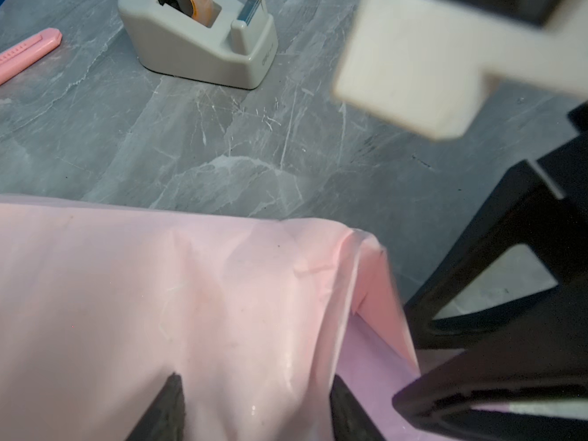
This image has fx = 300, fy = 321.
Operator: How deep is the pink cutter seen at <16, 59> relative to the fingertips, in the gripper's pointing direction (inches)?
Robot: 10.3 in
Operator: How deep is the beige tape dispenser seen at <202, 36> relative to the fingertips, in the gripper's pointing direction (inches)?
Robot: 7.6 in
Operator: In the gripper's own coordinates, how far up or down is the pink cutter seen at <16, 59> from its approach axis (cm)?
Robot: 9.1 cm up
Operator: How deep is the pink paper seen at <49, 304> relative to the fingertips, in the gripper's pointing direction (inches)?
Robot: 1.1 in
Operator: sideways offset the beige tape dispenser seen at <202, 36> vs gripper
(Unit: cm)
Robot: 3.6 cm to the left
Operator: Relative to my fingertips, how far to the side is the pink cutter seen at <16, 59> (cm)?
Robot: 22.4 cm to the left
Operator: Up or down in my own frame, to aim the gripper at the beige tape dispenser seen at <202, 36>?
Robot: Up
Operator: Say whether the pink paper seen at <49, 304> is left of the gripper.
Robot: Yes
